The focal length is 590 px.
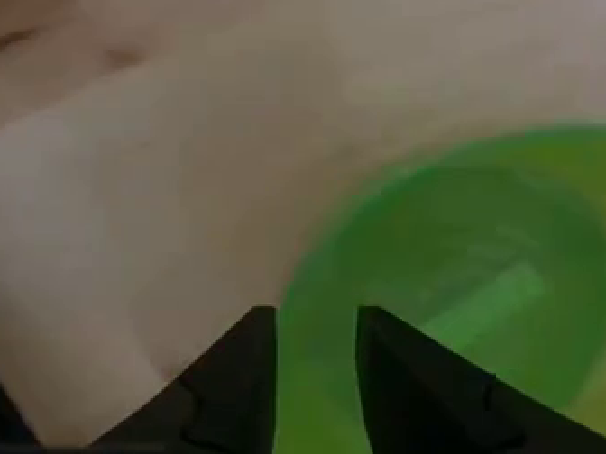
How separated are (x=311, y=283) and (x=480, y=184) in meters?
0.052

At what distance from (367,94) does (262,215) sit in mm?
42

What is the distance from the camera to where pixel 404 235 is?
154mm

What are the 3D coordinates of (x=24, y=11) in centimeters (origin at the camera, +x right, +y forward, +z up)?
(-6.8, 13.9, 5.3)

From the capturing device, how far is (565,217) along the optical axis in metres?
0.156

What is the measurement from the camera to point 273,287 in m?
0.168

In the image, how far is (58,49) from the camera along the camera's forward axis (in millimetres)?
143

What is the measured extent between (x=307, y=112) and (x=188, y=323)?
70 millimetres

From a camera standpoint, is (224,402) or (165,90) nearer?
(224,402)

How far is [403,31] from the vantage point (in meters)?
0.149

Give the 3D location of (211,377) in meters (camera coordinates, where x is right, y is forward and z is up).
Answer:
(-0.012, 0.074, -0.019)

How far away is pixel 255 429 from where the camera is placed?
0.075 metres

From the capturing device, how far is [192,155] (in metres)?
0.154

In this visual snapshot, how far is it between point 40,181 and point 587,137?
0.145 m

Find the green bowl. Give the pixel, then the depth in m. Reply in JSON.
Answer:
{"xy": [536, 330], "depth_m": 0.162}

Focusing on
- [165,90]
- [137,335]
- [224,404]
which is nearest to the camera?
[224,404]

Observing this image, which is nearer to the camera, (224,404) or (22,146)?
(224,404)

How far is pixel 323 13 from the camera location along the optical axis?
0.479ft
